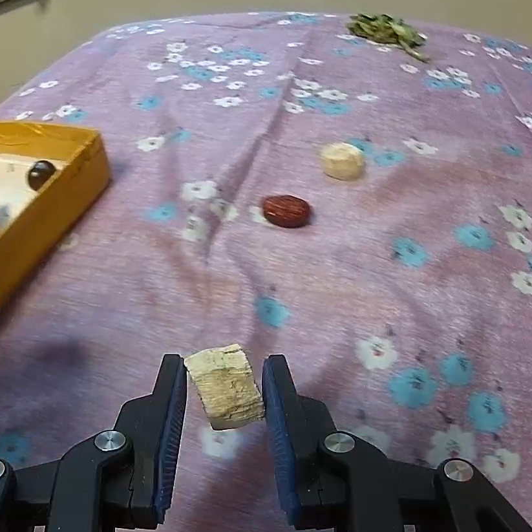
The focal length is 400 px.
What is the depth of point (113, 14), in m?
1.189
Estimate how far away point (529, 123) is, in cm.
28.7
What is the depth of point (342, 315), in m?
0.187
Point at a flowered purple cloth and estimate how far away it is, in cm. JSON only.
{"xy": [417, 285], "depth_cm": 19.2}
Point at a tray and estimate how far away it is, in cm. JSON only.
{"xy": [68, 194], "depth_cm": 25.3}
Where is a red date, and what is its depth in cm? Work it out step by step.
Location: (286, 211)
Edge pixels: (260, 211), (313, 211)
Size in the image = 313 - 260 = 53 px
Real size ≈ 3.1 cm
Depth = focal length × real size / size in the image = 400 × 3.1 / 53 = 23.4 cm
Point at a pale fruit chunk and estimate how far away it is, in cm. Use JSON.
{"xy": [226, 395], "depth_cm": 10.6}
